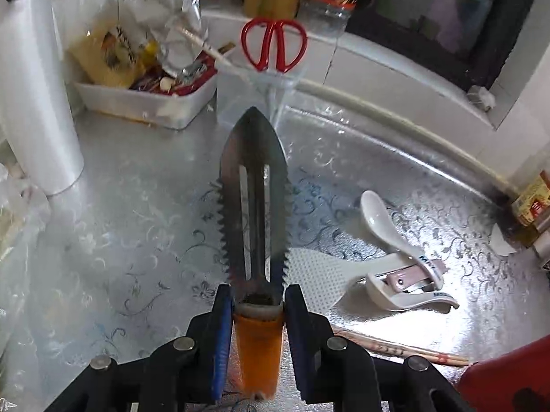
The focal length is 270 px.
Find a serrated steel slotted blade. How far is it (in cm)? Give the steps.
Location: (253, 211)
Edge pixels: (251, 108), (258, 293)
Size in pixels = √((258 - 251)² + (293 - 108)²) = 185 px
Real size ≈ 6.7 cm
Distance = focal length × real size / size in pixels = 270 × 6.7 / 185 = 9.8 cm
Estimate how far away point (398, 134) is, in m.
0.371
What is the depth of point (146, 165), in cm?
28.7
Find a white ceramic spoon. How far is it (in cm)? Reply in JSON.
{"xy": [373, 211], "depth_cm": 27.5}
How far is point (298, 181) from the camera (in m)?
0.310
